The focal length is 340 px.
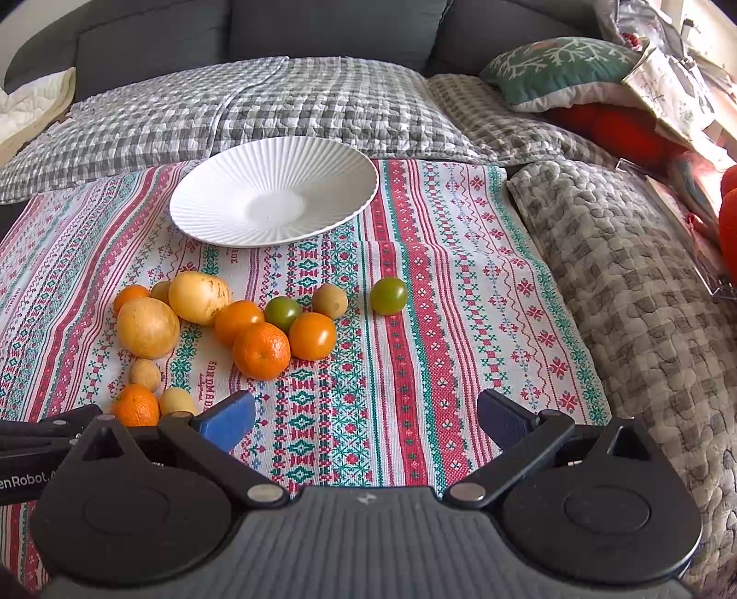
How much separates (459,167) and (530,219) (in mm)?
106

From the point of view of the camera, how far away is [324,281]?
0.287m

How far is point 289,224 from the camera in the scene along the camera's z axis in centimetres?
32.1

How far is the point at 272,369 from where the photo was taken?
0.699ft

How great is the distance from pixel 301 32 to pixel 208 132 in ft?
1.758

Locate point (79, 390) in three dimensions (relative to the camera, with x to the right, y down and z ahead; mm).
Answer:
(-228, 62, 197)

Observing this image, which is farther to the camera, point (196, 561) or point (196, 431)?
point (196, 431)

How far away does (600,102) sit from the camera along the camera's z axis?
392mm

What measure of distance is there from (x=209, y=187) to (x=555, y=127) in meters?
0.493

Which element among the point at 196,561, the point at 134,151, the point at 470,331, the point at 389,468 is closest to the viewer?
the point at 196,561

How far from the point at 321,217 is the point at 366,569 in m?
0.305

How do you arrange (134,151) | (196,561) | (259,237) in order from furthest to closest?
(134,151) → (259,237) → (196,561)

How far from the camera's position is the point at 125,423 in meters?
0.168

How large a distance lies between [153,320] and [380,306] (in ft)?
0.552

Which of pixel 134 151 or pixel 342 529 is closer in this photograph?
pixel 342 529

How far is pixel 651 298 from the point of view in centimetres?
22.5

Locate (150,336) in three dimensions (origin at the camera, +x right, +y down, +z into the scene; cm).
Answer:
(-15.0, 1.6, 20.5)

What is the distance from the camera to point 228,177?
13.86 inches

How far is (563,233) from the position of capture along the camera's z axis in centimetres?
32.4

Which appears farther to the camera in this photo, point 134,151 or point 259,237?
point 134,151

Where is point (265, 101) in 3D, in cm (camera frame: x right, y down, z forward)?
(-14.9, -31.6, 42.6)

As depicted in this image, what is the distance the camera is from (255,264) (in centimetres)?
29.1

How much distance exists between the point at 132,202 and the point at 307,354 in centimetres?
33.7
